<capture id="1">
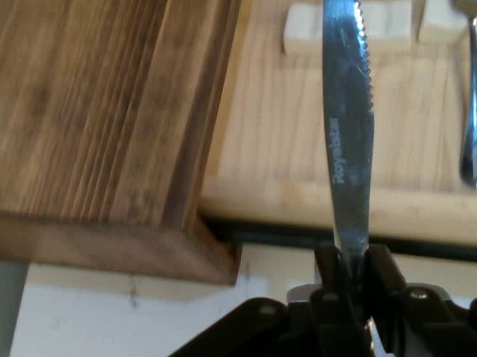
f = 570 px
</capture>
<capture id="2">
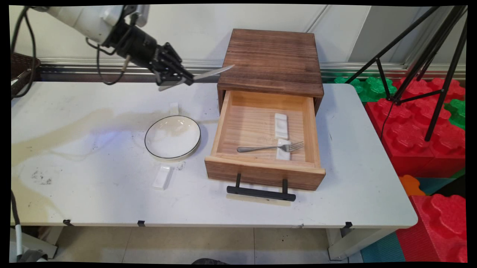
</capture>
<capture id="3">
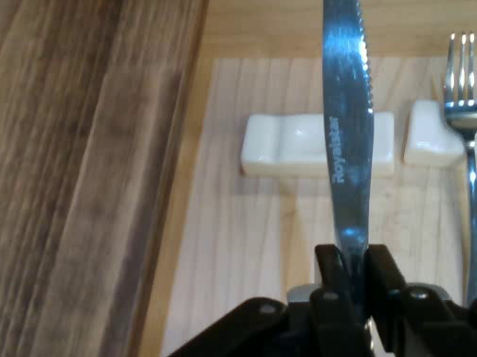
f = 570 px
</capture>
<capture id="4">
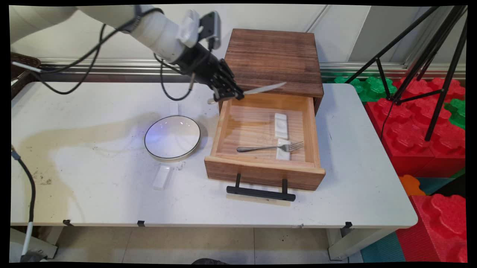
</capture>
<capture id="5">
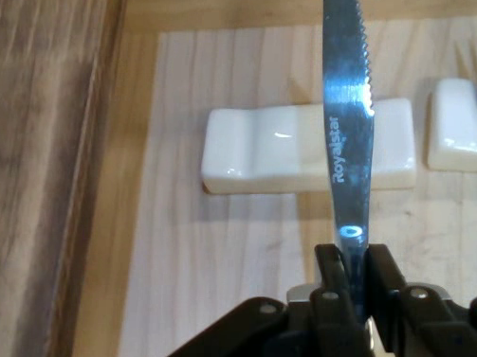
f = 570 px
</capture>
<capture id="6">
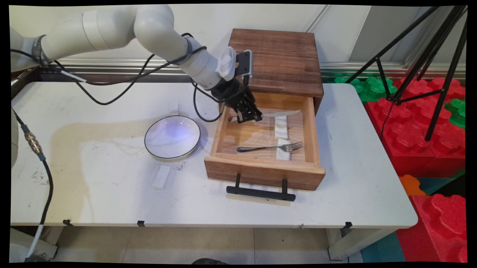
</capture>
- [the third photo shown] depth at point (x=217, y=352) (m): 0.117
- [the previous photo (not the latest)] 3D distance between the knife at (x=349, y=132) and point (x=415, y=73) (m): 0.148
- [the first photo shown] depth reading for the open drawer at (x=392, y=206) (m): 0.336
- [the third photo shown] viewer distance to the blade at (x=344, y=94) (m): 0.174
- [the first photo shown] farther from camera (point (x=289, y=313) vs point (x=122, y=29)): point (x=122, y=29)
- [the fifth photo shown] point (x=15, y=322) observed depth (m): 0.185
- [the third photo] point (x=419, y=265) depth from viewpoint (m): 0.364
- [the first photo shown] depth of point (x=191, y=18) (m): 0.401
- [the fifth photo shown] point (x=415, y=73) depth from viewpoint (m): 0.302
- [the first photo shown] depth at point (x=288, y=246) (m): 0.393
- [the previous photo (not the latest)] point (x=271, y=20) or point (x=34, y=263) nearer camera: point (x=34, y=263)
